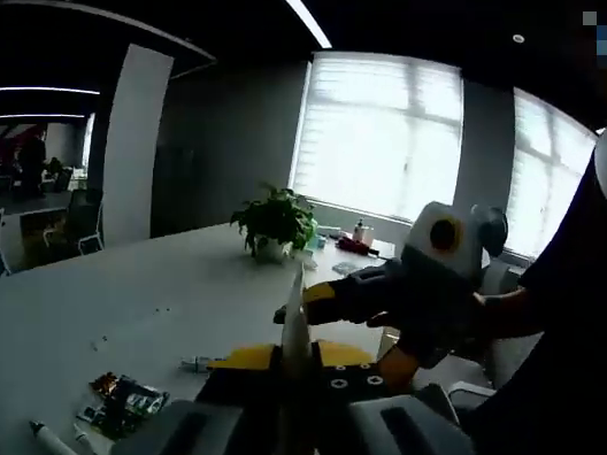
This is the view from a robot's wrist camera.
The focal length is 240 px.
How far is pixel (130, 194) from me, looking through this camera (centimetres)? ~238.9 centimetres
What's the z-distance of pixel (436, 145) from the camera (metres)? ~2.111 metres
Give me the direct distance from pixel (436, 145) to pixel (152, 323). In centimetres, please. ~261.8 centimetres
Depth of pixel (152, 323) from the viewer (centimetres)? ~53.1 centimetres
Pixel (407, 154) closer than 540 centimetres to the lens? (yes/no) yes
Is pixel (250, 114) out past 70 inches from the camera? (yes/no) yes
